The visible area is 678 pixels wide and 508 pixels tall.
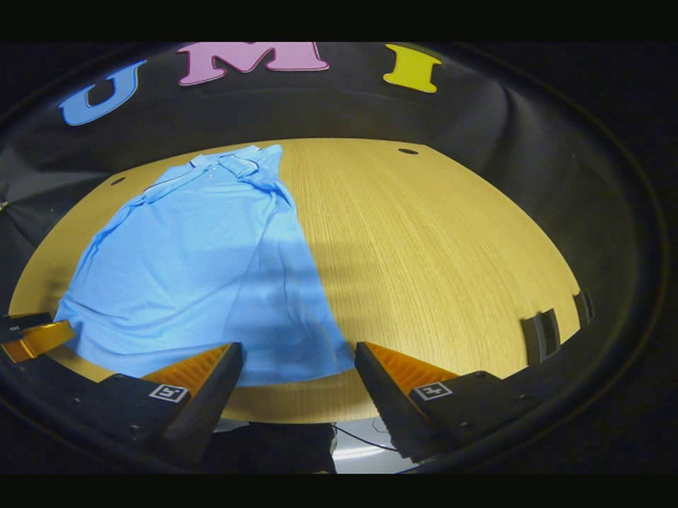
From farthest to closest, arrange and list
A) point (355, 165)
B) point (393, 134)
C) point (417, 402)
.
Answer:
point (393, 134), point (355, 165), point (417, 402)

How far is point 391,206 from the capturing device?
12.45 inches

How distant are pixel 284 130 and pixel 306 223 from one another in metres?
0.51

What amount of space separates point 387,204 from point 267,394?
0.983ft

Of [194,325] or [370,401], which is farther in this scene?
[194,325]

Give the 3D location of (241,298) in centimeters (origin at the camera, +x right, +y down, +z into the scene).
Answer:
(-8.4, 4.5, 17.9)

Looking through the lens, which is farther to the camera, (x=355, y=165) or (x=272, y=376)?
(x=355, y=165)

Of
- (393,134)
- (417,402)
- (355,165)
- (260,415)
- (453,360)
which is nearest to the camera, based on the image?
(417,402)

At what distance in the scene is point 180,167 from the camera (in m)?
0.41

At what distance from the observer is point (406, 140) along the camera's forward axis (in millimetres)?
681

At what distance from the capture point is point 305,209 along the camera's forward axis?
294 mm

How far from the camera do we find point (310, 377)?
0.13 meters

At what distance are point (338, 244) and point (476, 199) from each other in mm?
335

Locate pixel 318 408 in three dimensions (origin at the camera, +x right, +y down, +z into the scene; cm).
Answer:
(-0.7, 11.8, 11.8)

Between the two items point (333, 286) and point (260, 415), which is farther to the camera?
point (333, 286)

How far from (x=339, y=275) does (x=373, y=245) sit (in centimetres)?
6.4

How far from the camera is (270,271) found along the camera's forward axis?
205 millimetres

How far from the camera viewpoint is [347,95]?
1.655 feet

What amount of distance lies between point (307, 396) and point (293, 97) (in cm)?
71.5

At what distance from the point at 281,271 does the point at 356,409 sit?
0.15 meters

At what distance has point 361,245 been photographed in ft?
0.81

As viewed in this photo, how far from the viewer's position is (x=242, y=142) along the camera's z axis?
0.57 metres

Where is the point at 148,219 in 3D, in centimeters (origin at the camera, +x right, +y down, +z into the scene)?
(-30.4, -6.9, 26.5)
